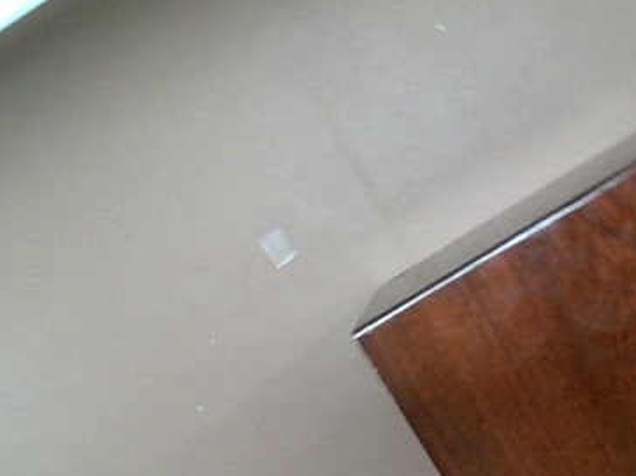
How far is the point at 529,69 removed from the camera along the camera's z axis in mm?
562

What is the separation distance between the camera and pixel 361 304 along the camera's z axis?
23.31 inches

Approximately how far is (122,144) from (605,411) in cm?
45.5

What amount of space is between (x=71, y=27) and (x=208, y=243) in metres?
0.218

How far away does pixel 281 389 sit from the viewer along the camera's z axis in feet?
1.990

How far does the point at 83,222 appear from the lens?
629 mm

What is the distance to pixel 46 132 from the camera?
2.071ft

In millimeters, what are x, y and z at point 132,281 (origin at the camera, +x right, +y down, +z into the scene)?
(-164, 40, 625)

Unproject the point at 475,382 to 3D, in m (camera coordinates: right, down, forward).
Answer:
(0.089, 0.082, 0.374)

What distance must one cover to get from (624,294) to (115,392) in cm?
46.0

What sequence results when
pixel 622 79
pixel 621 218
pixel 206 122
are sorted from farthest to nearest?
pixel 206 122 > pixel 622 79 > pixel 621 218

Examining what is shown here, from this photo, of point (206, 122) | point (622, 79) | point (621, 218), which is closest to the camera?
point (621, 218)

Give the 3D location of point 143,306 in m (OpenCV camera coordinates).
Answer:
(-0.155, 0.062, 0.624)

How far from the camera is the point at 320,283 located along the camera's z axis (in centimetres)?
59.7

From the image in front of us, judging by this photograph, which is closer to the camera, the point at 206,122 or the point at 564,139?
the point at 564,139

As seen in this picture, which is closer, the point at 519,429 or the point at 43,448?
the point at 519,429

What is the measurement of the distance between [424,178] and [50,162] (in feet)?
1.084

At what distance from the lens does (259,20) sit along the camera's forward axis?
59.7 cm

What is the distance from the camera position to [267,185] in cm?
60.1

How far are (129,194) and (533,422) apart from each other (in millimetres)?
407

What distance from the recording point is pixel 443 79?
574 mm

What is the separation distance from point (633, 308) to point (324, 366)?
0.303 meters

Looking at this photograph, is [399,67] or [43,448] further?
[43,448]
